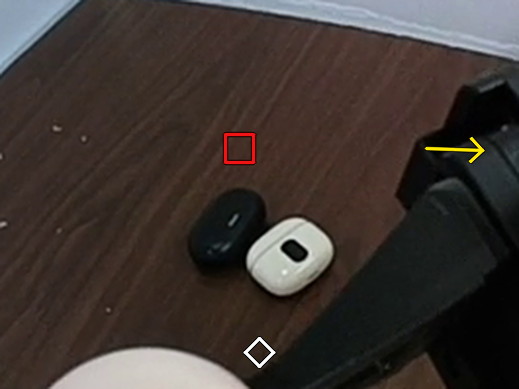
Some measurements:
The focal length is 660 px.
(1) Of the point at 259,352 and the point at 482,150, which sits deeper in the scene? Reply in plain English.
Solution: I think the point at 259,352.
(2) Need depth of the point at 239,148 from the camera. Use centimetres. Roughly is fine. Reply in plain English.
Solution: Maybe 52 cm.
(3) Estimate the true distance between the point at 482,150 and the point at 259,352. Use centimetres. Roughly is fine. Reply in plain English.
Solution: Just about 30 cm.
